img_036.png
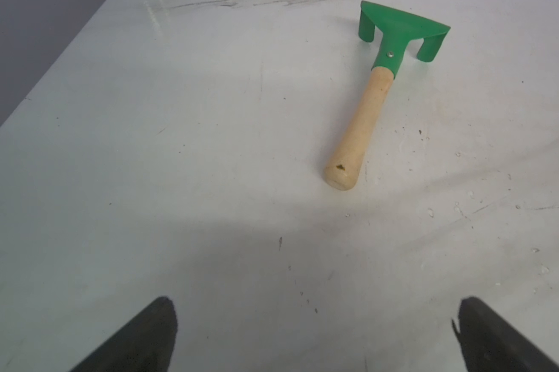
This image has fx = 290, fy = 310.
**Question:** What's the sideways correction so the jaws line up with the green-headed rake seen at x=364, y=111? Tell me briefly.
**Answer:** Just about 29 mm right.

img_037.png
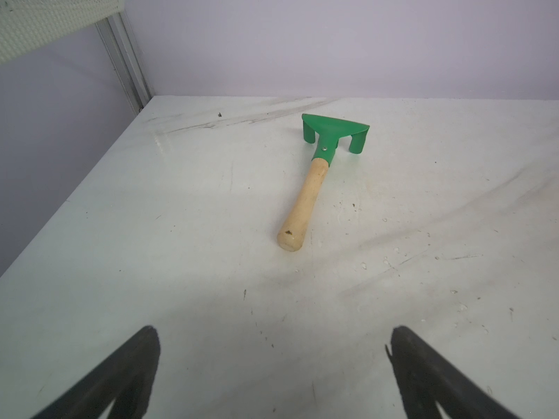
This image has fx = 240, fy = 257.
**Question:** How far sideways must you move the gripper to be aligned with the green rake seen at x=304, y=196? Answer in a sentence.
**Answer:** It comes to 23 mm right.

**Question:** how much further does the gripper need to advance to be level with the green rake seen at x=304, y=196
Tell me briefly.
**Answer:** 126 mm along the approach axis.

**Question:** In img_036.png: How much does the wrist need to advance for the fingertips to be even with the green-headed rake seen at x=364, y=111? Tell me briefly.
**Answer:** 121 mm from the fingertips.

